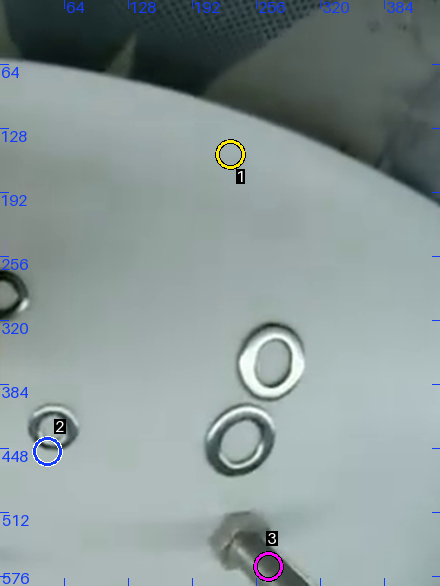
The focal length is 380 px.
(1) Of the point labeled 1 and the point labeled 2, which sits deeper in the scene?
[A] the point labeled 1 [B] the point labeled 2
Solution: A
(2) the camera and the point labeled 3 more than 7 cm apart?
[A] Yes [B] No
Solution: A
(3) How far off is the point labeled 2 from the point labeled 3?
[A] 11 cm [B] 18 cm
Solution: A
